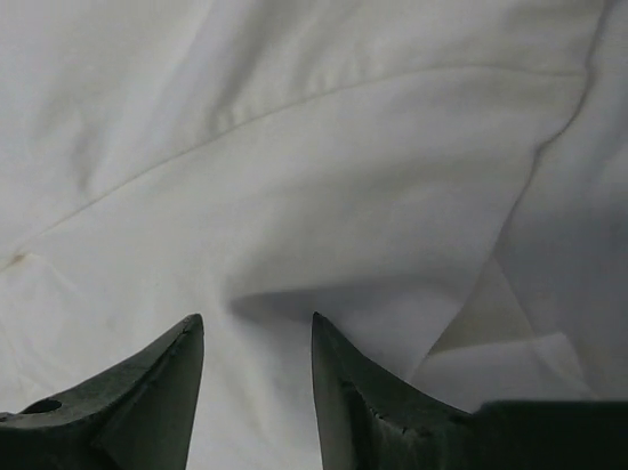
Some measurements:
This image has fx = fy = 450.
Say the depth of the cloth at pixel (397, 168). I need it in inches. 5.0
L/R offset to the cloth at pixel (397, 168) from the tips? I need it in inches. right 1.6
